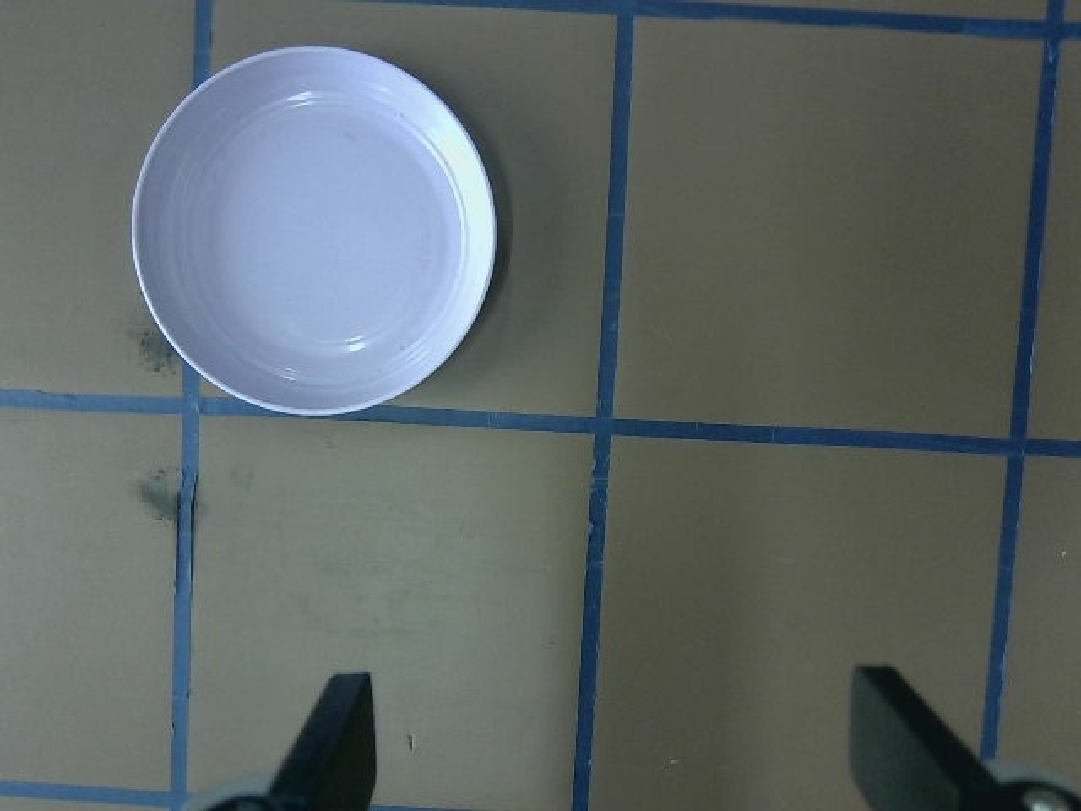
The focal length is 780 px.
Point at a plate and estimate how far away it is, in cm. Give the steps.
Position in the image: (313, 212)
Edge pixels: (313, 46), (313, 413)
Size in the image = 413 - 46 = 367 px
True size ≈ 19.9 cm
Distance = focal length · true size / size in the image = 780 · 19.9 / 367 = 42.3 cm
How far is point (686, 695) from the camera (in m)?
0.460
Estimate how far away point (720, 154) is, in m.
0.446
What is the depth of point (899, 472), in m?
0.453
